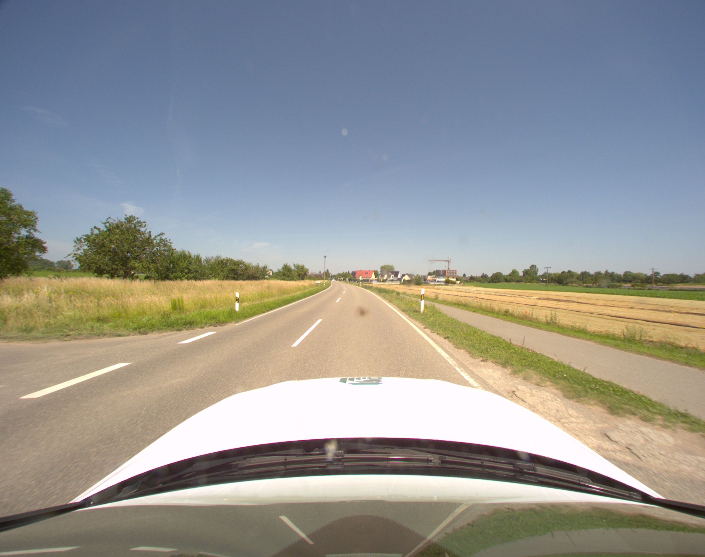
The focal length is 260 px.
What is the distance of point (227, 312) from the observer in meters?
11.4

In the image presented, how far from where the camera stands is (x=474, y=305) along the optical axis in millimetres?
18364

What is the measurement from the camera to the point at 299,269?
77765mm

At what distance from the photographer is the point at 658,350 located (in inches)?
254

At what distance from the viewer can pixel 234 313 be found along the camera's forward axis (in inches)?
434

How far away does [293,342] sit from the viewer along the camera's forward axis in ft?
21.8

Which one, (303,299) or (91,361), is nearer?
(91,361)

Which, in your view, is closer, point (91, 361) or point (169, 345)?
point (91, 361)

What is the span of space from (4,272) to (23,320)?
59.6 ft

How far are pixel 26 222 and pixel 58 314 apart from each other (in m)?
18.3

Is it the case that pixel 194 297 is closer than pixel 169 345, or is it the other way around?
pixel 169 345

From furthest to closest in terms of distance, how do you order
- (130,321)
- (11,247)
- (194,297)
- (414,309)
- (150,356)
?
(11,247) → (194,297) → (414,309) → (130,321) → (150,356)

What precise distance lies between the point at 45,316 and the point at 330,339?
9116 millimetres

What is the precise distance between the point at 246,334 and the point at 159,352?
2.17 meters

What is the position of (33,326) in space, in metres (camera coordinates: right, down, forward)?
(-9.45, 1.44, 7.70)

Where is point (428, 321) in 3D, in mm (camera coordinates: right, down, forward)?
(2457, 1508, 9087)

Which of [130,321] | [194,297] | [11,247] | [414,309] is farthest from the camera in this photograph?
[11,247]

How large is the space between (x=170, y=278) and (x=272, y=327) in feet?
106

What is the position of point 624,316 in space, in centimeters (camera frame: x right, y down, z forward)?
(1882, 272, 1857)

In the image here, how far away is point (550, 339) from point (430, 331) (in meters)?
3.50

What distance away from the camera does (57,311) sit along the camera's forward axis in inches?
328

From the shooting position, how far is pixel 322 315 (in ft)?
38.2

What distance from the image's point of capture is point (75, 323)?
8233 millimetres
